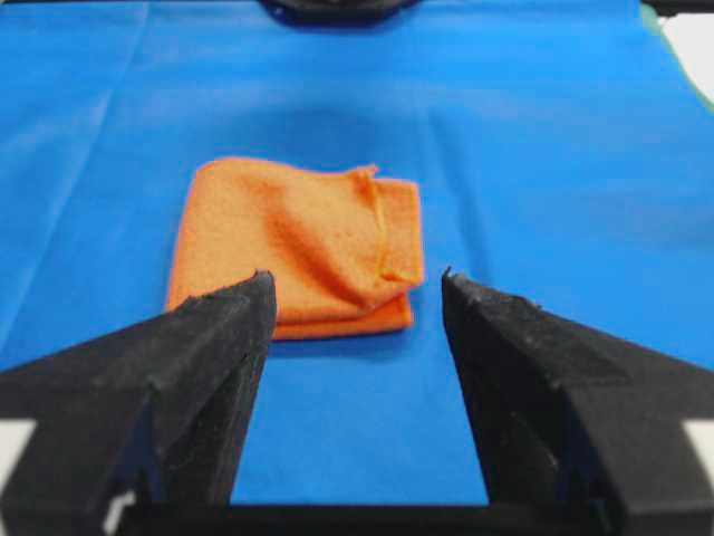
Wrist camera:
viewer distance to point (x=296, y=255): 44.0 centimeters.
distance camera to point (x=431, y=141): 57.2 centimeters.
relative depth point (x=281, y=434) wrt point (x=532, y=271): -8.9 centimeters.
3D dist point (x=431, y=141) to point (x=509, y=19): 25.6 centimeters.
